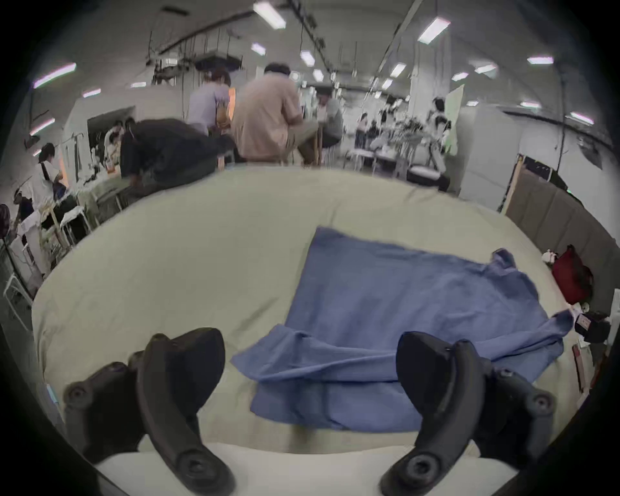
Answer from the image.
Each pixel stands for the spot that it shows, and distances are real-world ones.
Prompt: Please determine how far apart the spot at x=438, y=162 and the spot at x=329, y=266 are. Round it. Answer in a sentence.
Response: My estimate is 304 centimetres.

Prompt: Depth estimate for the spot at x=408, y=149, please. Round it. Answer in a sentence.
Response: That's 286 centimetres.

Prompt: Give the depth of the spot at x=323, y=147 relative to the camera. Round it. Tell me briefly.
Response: Around 216 centimetres.

